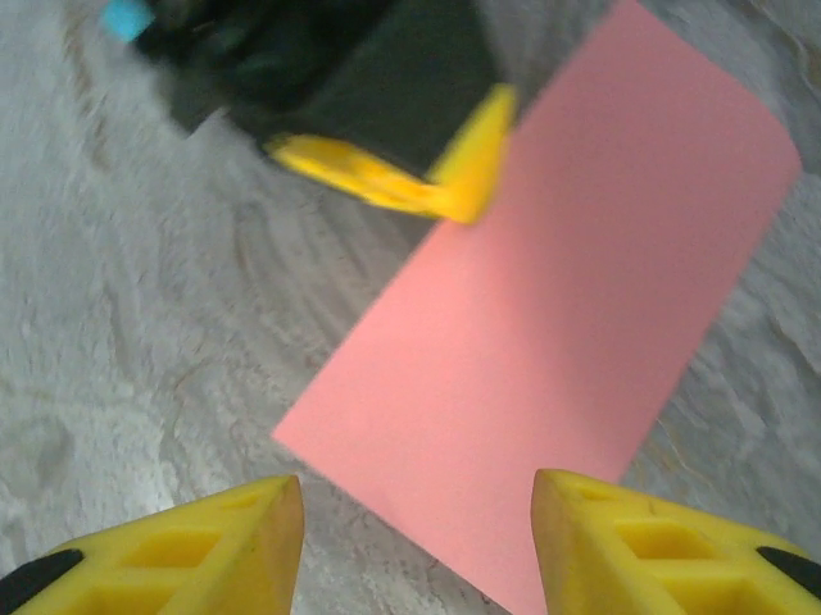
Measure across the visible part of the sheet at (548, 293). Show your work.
Physical size: about 9.2 cm
Opposite edges: (461, 225), (672, 390)
Size in pixels = sqrt((672 - 461)^2 + (390 - 225)^2) = 268 px
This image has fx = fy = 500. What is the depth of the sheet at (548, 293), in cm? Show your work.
Depth = focal length * physical size / size in pixels = 500 * 9.2 / 268 = 17.2 cm
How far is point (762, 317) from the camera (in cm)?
17.7
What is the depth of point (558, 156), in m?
0.179
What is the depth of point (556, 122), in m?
0.181
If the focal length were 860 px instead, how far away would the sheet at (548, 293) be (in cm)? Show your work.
Depth = focal length * physical size / size in pixels = 860 * 9.2 / 268 = 29.5 cm
